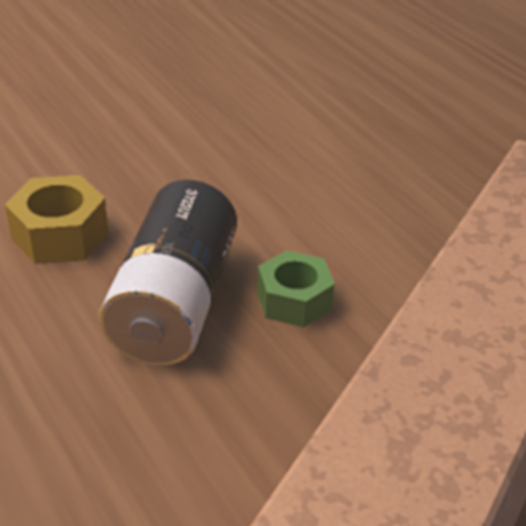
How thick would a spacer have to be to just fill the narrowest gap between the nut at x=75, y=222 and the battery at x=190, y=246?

0.016 m

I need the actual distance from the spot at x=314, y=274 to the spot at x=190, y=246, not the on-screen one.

0.039 m

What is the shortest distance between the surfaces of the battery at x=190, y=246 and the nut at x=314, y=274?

0.009 m

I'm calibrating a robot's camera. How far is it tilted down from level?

40°

